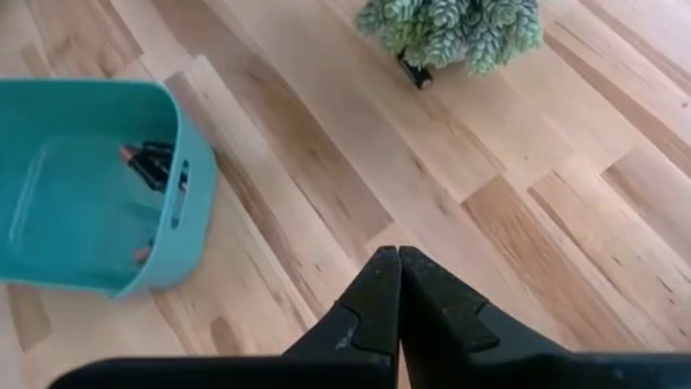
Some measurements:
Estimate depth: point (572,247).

0.295 m

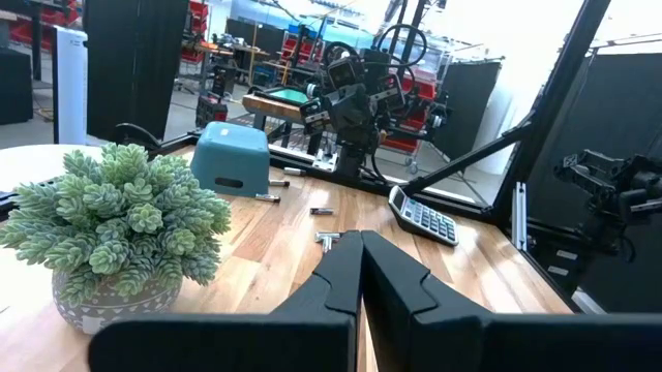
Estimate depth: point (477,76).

4.497 m

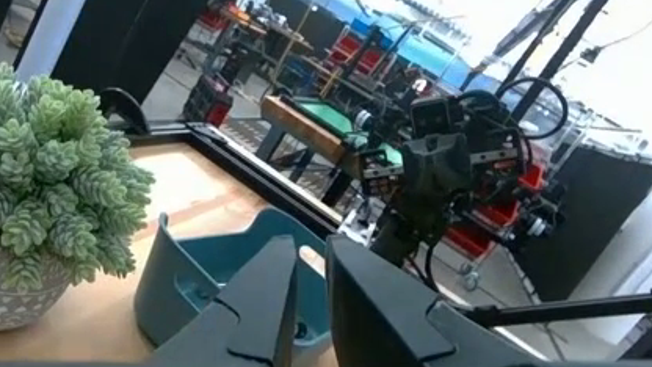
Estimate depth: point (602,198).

4.734 m

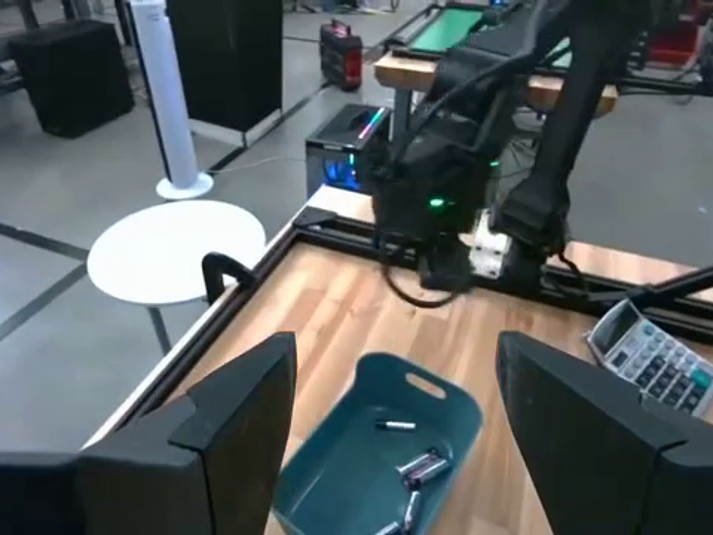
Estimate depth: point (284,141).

3.358 m

